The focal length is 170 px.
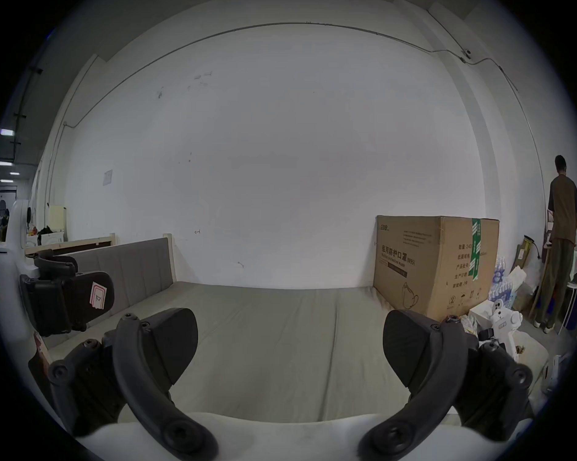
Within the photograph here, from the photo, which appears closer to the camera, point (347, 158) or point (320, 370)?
point (320, 370)

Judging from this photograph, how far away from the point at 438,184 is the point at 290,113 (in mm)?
1241

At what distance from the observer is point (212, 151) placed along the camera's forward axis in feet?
3.614

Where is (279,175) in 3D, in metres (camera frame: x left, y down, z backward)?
(0.061, -0.355, -1.083)

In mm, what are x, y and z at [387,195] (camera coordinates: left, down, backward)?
(-673, -241, -1040)

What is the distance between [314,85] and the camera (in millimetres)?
1004

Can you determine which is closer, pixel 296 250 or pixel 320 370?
pixel 320 370

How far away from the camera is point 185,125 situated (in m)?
1.101

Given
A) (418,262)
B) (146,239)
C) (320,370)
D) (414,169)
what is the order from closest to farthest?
(320,370)
(418,262)
(414,169)
(146,239)

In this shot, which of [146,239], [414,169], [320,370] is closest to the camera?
[320,370]

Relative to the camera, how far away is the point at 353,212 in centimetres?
106.8

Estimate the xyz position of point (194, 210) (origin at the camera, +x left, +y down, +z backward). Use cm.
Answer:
(68.0, -14.8, -113.8)

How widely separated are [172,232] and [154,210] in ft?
0.900

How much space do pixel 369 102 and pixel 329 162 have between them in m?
0.629

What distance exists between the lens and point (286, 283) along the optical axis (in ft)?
3.702

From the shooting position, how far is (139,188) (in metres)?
1.159

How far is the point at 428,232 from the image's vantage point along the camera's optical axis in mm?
549

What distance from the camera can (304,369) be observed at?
0.431m

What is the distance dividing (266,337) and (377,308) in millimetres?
583

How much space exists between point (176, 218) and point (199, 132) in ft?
2.263

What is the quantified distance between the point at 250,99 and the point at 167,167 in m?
0.854

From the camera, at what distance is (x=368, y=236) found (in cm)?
107.3
